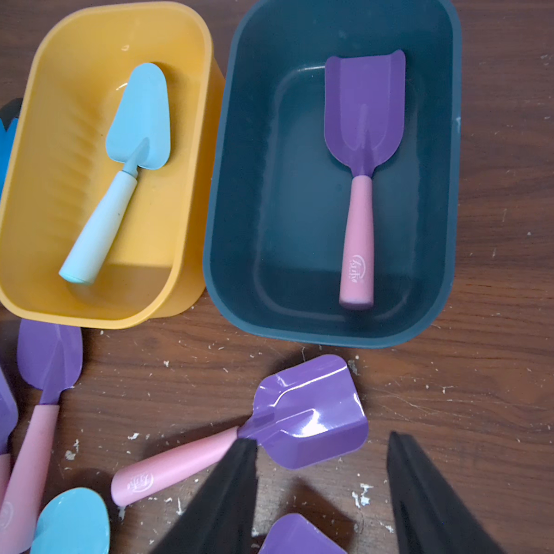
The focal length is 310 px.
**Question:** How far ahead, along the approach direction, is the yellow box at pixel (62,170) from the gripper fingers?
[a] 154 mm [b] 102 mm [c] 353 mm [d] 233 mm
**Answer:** d

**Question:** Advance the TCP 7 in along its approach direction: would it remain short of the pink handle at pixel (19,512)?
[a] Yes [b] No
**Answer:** b

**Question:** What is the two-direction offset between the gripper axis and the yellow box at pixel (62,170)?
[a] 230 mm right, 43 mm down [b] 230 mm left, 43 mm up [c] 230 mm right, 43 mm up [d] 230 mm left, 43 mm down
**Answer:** b

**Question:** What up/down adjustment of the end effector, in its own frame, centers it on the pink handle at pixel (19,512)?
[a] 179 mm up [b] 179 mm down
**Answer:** b

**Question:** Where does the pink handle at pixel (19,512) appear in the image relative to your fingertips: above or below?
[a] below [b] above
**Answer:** a

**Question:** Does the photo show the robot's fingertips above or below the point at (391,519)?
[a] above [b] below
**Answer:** a

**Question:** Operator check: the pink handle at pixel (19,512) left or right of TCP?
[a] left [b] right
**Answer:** a

